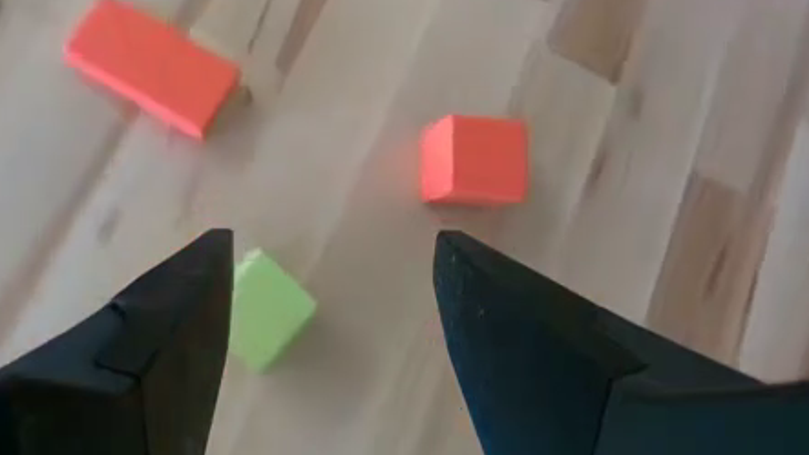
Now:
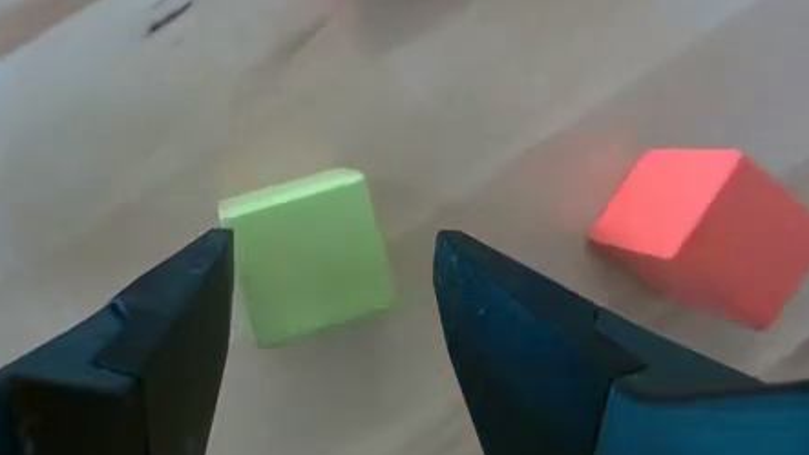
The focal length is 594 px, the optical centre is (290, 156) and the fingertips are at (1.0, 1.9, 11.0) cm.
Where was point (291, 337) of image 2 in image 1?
[273, 356]
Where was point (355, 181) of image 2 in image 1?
[258, 255]
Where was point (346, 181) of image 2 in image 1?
[254, 257]
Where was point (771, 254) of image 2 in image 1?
[502, 158]
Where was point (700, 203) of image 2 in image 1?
[450, 152]
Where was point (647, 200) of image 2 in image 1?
[434, 162]
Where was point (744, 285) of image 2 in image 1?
[499, 186]
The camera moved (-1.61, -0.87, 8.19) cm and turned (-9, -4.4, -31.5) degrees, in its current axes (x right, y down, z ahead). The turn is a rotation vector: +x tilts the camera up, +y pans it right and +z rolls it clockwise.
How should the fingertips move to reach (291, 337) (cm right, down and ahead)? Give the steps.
In image 1: (273, 356)
Lens distortion: small
Without the rotation = (273, 356) rotated by (9, 4.4, 31.5) degrees = (243, 236)
Parallax in y = 236 - 337 = -101 px
Pixels from centre = 236 - 156 = 80 px
Depth = (focal length × move down - pixels from centre × move ahead) / parallax = (594 × (-0.87) - 80 × 8.19) / (-101) = (-516.78 - 655.2) / (-101) = -1171.98 / (-101) = 11.6 cm
Right of the camera = (x - centre x) × depth / focal length = (291 - 290) × 11.6 / 594 = 0.0 cm
Down from the camera = (y - centre y) × depth / focal length = (337 - 156) × 11.6 / 594 = 3.5 cm
From the fingertips = (right, down, depth) - fingertips = (0.0, 3.5, 11.6) - (1.0, 1.9, 11.0) = (-1.0, 1.6, 0.6) cm
Would the fingertips close on that exact spot? maybe
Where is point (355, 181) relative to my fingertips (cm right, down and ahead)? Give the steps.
In image 1: (258, 255)
Lens distortion: small
Without the rotation = (258, 255) rotated by (9, 4.4, 31.5) degrees = (280, 147)
Parallax in x = 280 - 355 = -75 px
Pixels from centre = 280 - 290 = -10 px
Depth = (focal length × move right - pixels from centre × move ahead) / parallax = (594 × (-1.61) - (-10) × 8.19) / (-75) = (-956.34 - (-81.9)) / (-75) = -874.44 / (-75) = 11.7 cm
Right of the camera = (x - centre x) × depth / focal length = (355 - 290) × 11.7 / 594 = 1.3 cm
Down from the camera = (y - centre y) × depth / focal length = (181 - 156) × 11.7 / 594 = 0.5 cm
From the fingertips = (right, down, depth) - fingertips = (1.3, 0.5, 11.7) - (1.0, 1.9, 11.0) = (0.3, -1.4, 0.7) cm
Would the fingertips close on that exact spot? maybe
